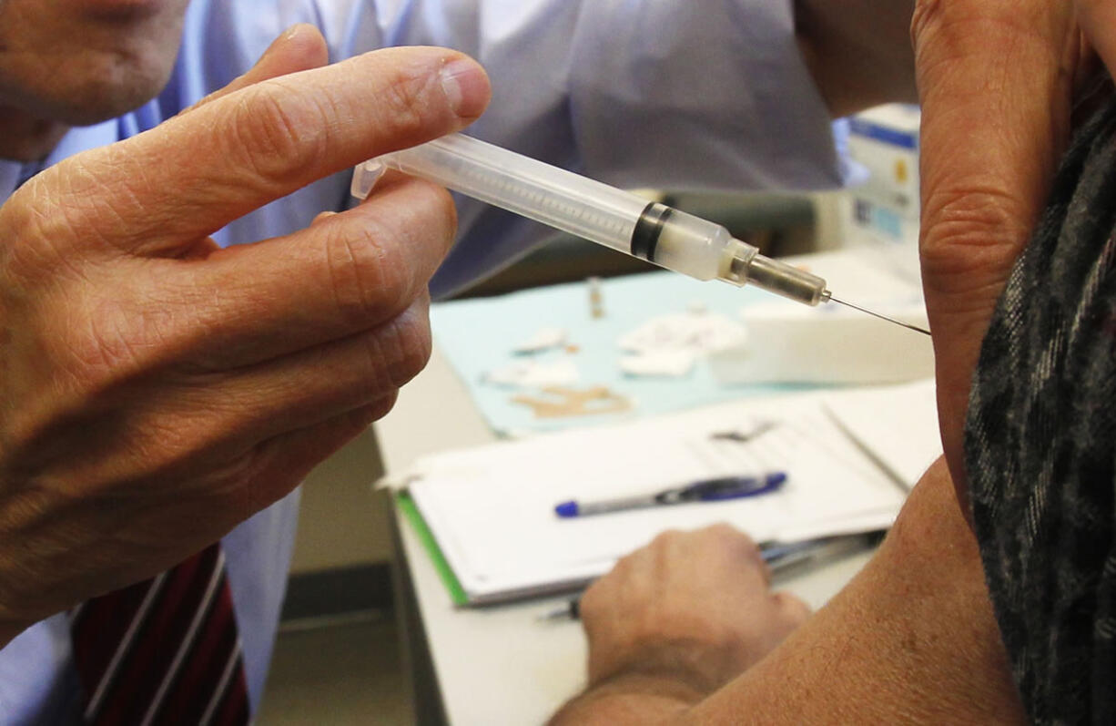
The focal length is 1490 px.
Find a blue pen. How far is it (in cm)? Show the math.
Position in the image: (680, 496)
Edges: (554, 512), (785, 480)
Size in pixels = sqrt((785 - 554)^2 + (512 - 480)^2) = 233 px
True size ≈ 13.5 cm
Distance from the camera = focal length * true size / size in pixels = 1490 * 13.5 / 233 = 86.3 cm
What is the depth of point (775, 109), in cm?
87.0
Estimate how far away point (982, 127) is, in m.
0.486
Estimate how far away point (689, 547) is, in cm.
78.0
